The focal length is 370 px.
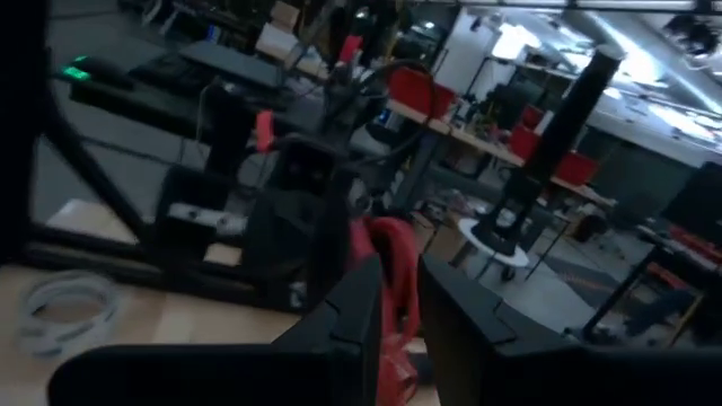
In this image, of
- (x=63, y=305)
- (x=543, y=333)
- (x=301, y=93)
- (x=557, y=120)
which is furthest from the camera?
(x=557, y=120)

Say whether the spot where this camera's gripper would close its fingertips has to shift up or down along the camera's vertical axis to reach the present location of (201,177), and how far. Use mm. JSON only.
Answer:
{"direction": "up", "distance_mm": 37}

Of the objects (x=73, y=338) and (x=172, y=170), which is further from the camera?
(x=73, y=338)

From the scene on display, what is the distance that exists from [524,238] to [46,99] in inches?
126.14

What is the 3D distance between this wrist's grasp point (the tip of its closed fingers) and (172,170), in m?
0.20

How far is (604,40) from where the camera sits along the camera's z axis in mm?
4391

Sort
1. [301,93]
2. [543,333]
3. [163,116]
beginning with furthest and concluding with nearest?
[301,93] > [163,116] > [543,333]

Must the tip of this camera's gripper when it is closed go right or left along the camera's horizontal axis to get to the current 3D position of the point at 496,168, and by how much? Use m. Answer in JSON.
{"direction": "right", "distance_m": 1.066}

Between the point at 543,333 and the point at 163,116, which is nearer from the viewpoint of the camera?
the point at 543,333

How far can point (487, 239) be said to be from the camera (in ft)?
5.88

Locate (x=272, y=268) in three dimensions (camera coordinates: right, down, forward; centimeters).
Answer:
(-6.1, 4.3, 24.4)

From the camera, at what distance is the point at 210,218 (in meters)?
0.25

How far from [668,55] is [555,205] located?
112.48 inches

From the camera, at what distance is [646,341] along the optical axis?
2.54 meters

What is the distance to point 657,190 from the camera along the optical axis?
15.365 ft

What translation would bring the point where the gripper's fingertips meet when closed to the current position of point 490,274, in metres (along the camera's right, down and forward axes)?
(1.072, 0.584, 3.046)

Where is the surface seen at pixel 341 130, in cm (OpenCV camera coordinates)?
(-2.9, -9.2, 45.4)

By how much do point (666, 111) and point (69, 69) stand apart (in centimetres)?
604.8

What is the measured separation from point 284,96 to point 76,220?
1.848ft

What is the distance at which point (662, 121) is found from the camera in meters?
4.70

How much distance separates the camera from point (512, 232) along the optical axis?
6.011ft

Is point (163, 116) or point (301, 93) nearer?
point (163, 116)

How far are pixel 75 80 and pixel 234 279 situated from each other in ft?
1.80

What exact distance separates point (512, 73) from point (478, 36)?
2.386ft

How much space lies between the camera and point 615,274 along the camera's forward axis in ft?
14.58

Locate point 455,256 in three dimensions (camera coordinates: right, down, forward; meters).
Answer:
(0.676, 0.387, 2.738)

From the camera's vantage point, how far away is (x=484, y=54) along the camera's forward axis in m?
5.14
